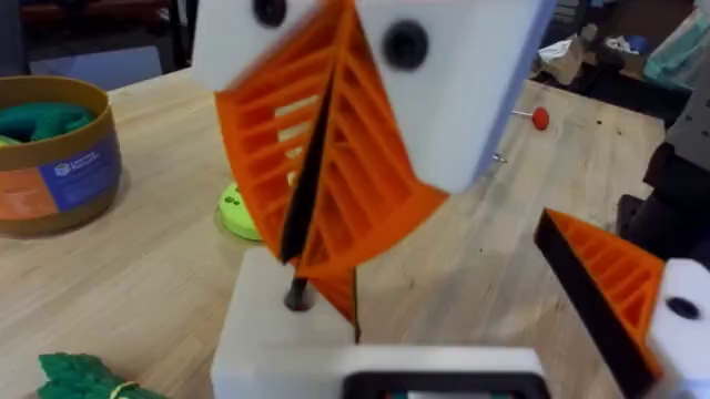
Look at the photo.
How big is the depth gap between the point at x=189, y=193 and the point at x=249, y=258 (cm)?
29.6 cm

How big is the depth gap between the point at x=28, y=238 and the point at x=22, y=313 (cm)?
5.6 cm

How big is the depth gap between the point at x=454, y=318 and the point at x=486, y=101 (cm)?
25.2 cm

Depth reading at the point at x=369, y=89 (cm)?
11.9 cm

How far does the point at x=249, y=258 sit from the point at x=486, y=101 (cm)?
9.3 cm

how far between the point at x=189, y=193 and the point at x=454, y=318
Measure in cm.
30.1 cm

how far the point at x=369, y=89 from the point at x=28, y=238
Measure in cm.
38.6 cm

